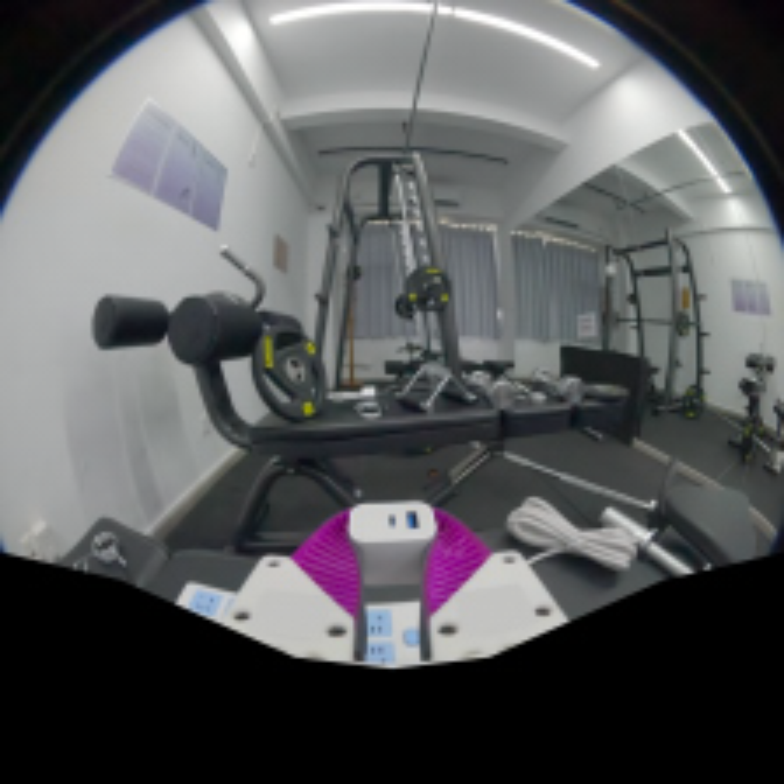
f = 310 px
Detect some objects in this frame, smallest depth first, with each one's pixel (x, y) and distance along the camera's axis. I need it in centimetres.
- white cable: [537, 523], 33.3 cm
- black weight bench: [309, 449], 70.5 cm
- black weight plate: [288, 372], 76.5 cm
- black weight plate: [428, 288], 195.1 cm
- gray curtain: [467, 253], 425.1 cm
- gray curtain: [558, 285], 434.4 cm

